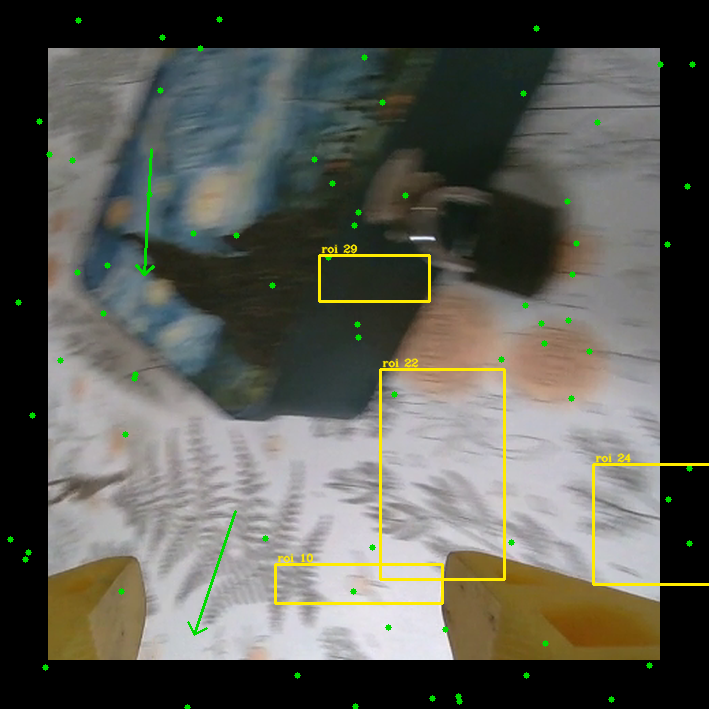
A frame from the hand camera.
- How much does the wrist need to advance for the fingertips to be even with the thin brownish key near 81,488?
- Roughly 21.6 cm.
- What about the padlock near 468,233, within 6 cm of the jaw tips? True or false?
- false
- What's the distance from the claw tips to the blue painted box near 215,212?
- roughly 13.3 cm
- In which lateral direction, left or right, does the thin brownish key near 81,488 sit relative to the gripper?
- Should be left.
